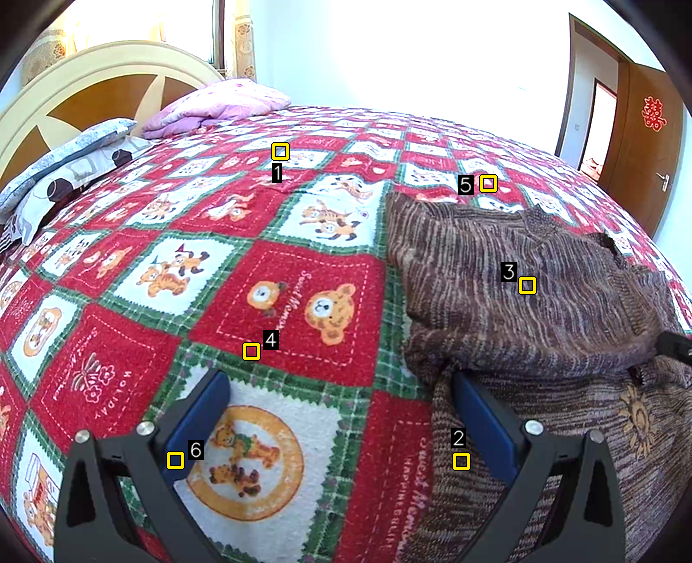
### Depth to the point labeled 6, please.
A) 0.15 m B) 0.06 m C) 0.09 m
B) 0.06 m

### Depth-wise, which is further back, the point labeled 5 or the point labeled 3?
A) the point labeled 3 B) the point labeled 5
B) the point labeled 5

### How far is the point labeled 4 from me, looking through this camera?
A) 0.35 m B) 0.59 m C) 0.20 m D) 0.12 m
D) 0.12 m

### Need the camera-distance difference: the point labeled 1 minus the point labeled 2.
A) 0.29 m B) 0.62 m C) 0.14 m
A) 0.29 m

